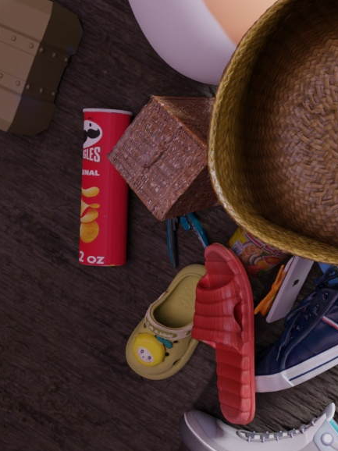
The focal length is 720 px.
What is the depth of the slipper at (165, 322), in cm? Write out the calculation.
Opposite edges: (204, 266), (136, 373)
Actual span across the view ≈ 18.1 cm
Span in pixels = √((204 − 136)² + (373 − 266)²) = 127 px
Distance from the camera = focal length × actual span / span in pixels = 720 × 18.1 / 127 = 102.6 cm
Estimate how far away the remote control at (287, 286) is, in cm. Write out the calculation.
Opposite edges: (300, 257), (270, 322)
Actual span across the view ≈ 9.8 cm
Span in pixels = √((300 − 270)² + (322 − 257)²) = 72 px
Distance from the camera = focal length × actual span / span in pixels = 720 × 9.8 / 72 = 98.0 cm
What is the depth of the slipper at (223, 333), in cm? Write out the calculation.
Opposite edges: (222, 245), (226, 420)
Actual span across the view ≈ 23.6 cm
Span in pixels = √((226 − 222)² + (420 − 245)²) = 175 px
Distance from the camera = focal length × actual span / span in pixels = 720 × 23.6 / 175 = 97.1 cm
